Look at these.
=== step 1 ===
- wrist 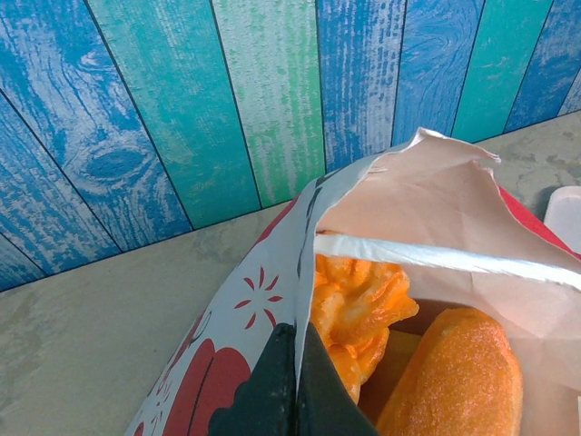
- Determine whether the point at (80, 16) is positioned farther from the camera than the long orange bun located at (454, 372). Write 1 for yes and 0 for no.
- 1
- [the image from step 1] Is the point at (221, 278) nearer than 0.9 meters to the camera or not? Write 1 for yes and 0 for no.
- 1
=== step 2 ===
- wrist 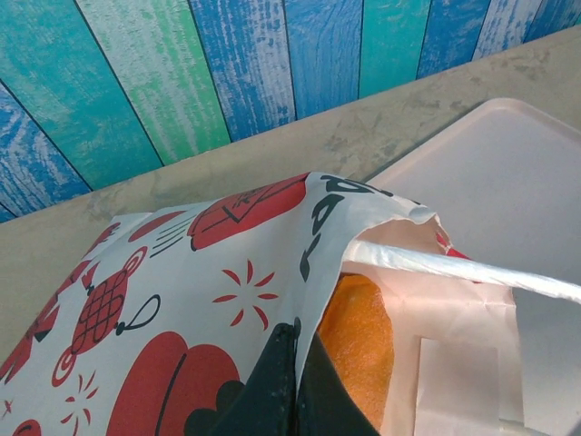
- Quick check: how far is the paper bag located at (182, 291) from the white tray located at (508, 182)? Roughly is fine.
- ~0.37 meters
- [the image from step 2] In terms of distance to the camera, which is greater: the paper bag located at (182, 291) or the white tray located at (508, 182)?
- the white tray
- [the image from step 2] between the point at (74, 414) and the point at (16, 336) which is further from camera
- the point at (16, 336)
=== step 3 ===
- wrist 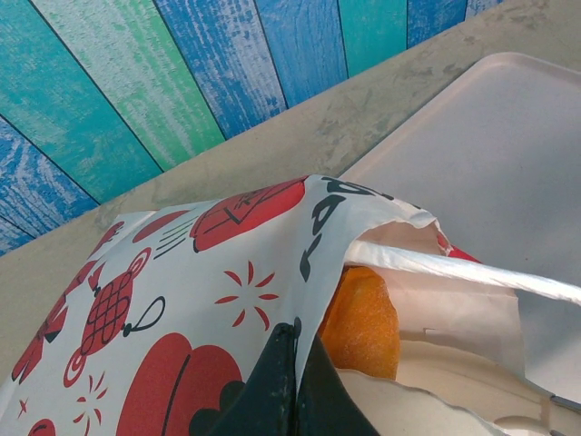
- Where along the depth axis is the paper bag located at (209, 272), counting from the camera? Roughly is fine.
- ~0.15 meters
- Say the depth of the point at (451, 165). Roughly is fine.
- ~0.36 meters
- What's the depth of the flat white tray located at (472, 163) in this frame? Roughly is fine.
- ~0.35 meters
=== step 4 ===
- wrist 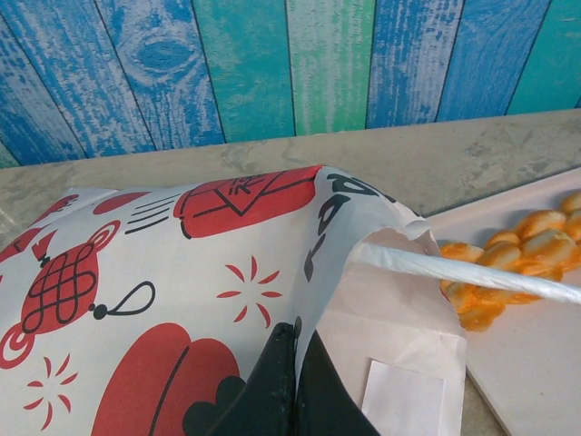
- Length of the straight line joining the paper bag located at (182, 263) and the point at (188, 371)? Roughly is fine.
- ~0.04 meters
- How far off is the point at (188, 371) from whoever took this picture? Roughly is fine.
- ~0.12 meters
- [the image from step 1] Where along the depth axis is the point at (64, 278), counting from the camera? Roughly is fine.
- ~0.42 meters
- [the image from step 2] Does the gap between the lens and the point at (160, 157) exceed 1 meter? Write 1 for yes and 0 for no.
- 0
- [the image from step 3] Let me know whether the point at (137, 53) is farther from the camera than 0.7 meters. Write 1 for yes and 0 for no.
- 0
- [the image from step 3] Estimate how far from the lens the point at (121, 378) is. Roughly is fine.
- ~0.15 meters
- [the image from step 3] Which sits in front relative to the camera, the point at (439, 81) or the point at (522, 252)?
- the point at (522, 252)
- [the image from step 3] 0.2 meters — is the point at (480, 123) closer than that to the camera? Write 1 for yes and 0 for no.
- 0
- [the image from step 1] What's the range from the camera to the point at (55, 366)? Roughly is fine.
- ~0.35 meters
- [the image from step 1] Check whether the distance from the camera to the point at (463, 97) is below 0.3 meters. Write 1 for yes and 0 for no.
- 0
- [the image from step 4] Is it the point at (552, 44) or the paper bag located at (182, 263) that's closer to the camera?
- the paper bag located at (182, 263)
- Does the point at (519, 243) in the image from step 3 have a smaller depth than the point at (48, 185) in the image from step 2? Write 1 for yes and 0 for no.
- 1
